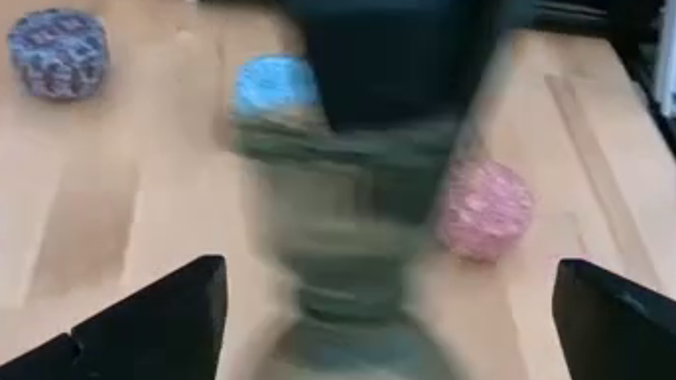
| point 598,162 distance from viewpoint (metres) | 0.52 |
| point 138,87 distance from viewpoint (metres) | 0.47 |
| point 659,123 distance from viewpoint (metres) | 0.57 |
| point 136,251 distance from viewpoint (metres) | 0.38 |
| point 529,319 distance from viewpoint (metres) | 0.41 |
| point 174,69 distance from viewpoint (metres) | 0.49 |
